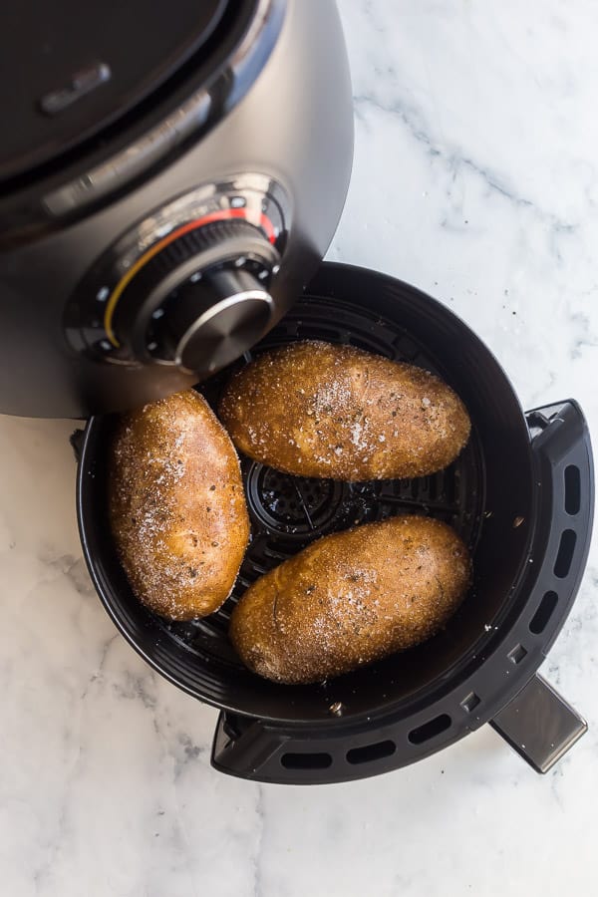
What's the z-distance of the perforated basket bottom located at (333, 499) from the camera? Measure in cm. 62 centimeters
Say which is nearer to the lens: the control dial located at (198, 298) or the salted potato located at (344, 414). the control dial
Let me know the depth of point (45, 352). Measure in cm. 44 centimeters
